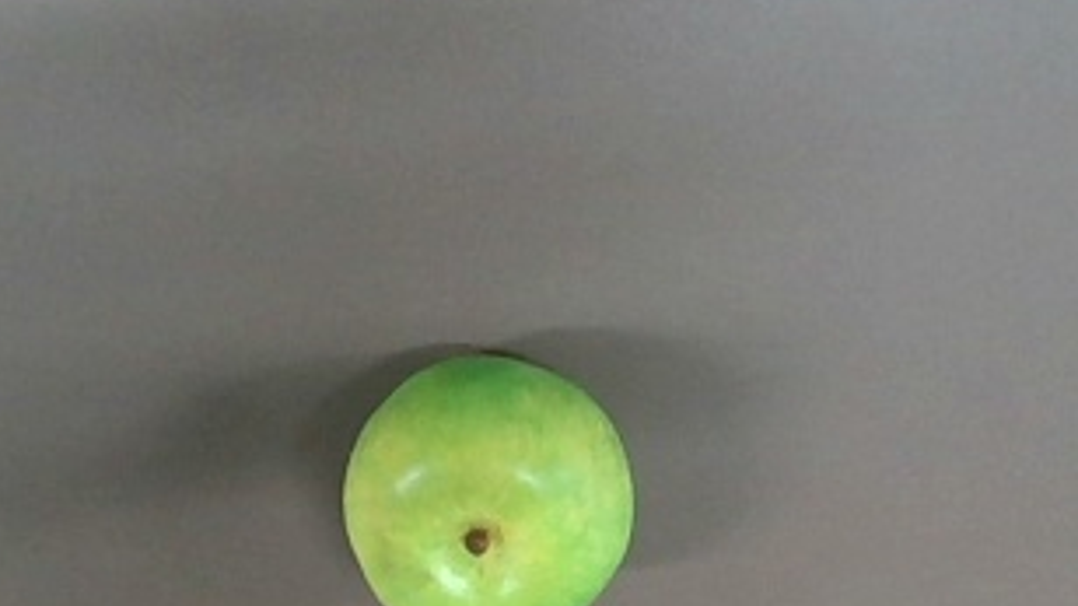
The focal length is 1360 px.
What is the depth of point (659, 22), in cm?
38.3
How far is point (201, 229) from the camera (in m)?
0.403
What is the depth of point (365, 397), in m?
0.423
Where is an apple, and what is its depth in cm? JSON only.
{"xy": [488, 499], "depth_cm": 36.4}
